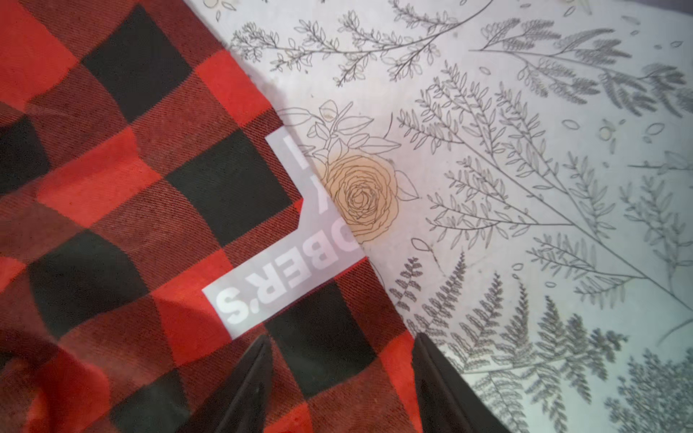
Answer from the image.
Q: left/right distance from the fingertips to the cloth at pixel 148,190
A: 0.089 metres left.
Q: In gripper-forward terms, how far away is the grey label from the tips?
A: 0.033 metres.
Q: If I want the fingers aimed exactly at the grey label, how do I shift them without going forward?
A: 0.010 metres left; 0.021 metres up.
Q: I want to know how far the cloth at pixel 148,190 is from the camera.
A: 0.113 metres.
